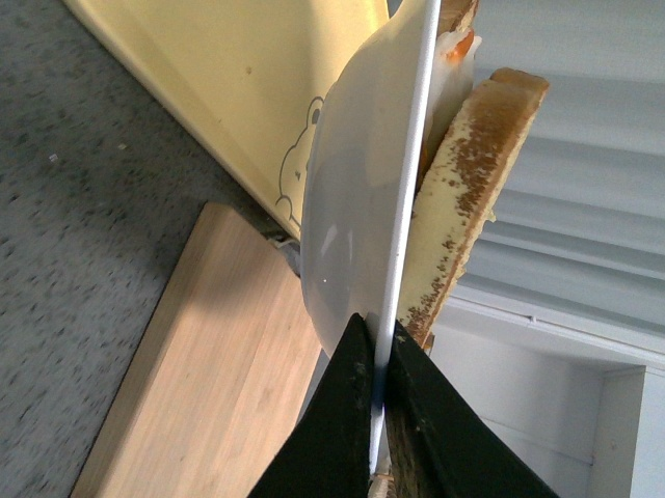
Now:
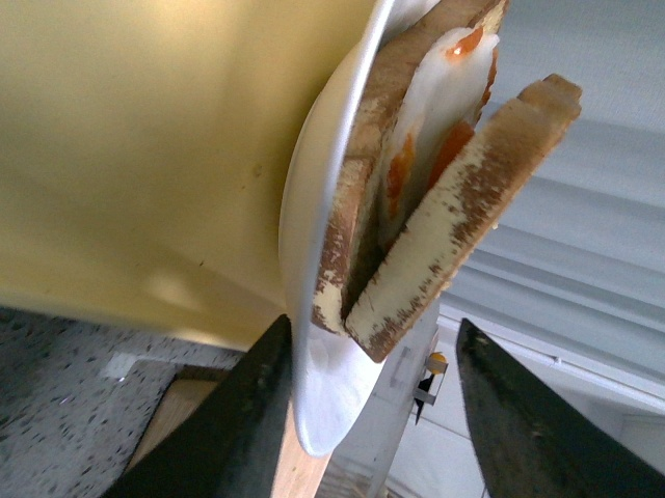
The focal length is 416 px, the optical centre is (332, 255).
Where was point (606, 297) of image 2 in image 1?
[558, 240]
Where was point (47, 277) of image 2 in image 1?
[159, 80]
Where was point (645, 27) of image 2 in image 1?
out of view
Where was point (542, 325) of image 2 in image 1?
[513, 281]
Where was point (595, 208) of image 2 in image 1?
[531, 151]
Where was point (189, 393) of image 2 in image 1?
[216, 209]
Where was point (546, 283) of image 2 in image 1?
[507, 235]
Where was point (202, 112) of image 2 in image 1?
[217, 22]
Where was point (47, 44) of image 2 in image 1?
out of view
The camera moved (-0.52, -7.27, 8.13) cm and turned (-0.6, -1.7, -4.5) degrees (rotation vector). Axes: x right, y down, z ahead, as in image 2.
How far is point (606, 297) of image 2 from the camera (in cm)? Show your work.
In image 1: (558, 240)
Lens distortion: small
Corrected for the turn = (558, 240) rotated by (0.6, 1.7, 4.5) degrees = (575, 254)
Parallax in y = 254 - 297 = -43 px
Pixels from centre = 254 - 255 = -1 px
Depth = (focal length × move down - pixels from centre × move ahead) / parallax = (416 × (-7.27) - (-1) × 8.13) / (-43) = (-3024.32 - (-8.13)) / (-43) = -3016.19 / (-43) = 70.1 cm
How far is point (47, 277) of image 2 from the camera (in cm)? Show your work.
In image 1: (159, 80)
Lens distortion: small
Corrected for the turn = (159, 80) rotated by (0.6, 1.7, 4.5) degrees = (187, 64)
Parallax in y = 64 - 277 = -213 px
Pixels from centre = 64 - 255 = -191 px
Depth = (focal length × move down - pixels from centre × move ahead) / parallax = (416 × (-7.27) - (-191) × 8.13) / (-213) = (-3024.32 - (-1552.83)) / (-213) = -1471.49 / (-213) = 6.9 cm
